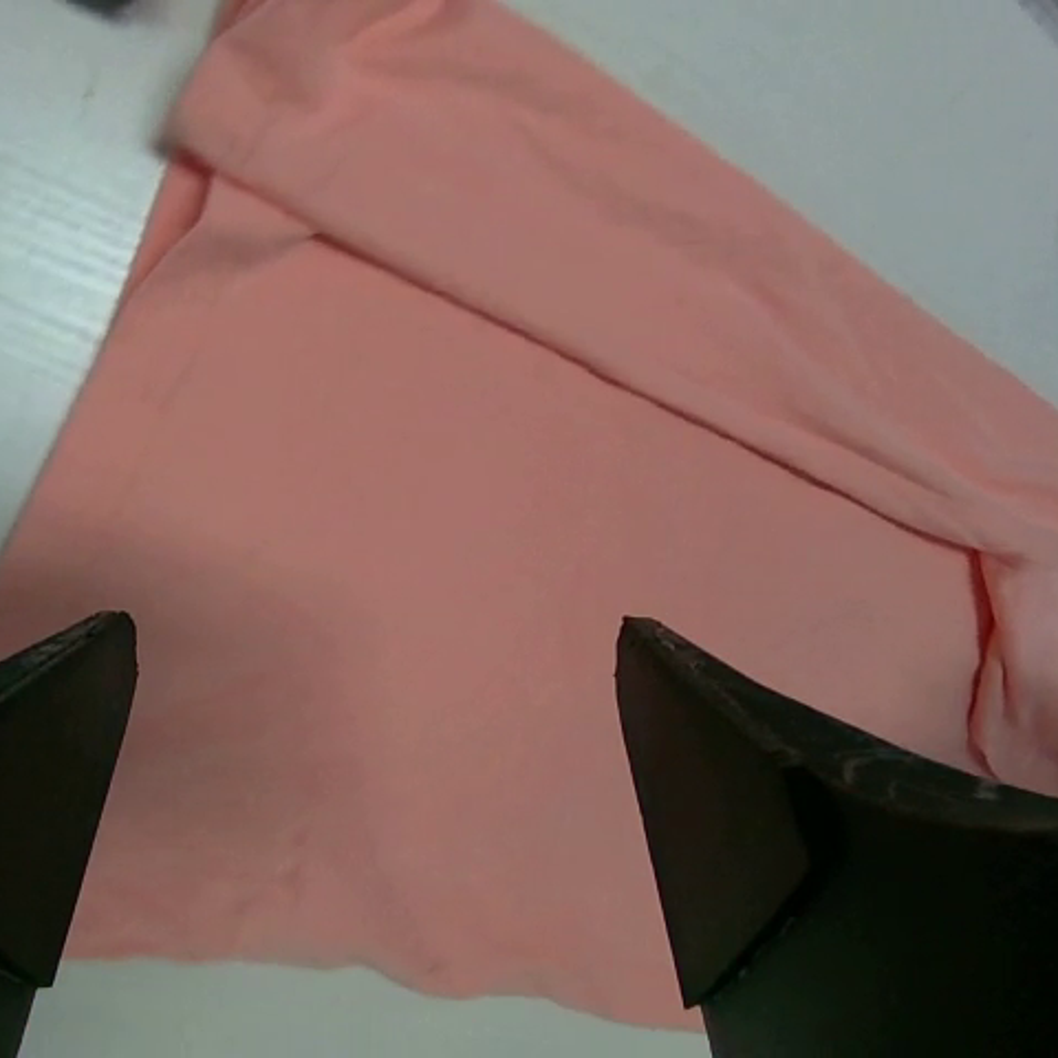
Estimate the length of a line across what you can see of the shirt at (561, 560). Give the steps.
Actual span: about 35.8 cm
Opposite edges: (509, 992), (619, 88)
Span in the image = sqrt((619 - 509)^2 + (992 - 88)^2) = 911 px
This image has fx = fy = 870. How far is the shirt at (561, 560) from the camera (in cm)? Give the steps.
Depth = focal length * actual span / span in the image = 870 * 35.8 / 911 = 34.2 cm
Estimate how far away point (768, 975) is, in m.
0.087
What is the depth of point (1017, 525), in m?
0.447
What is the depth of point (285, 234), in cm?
27.6
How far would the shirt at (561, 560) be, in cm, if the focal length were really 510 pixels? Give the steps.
Depth = focal length * actual span / span in the image = 510 * 35.8 / 911 = 20.0 cm
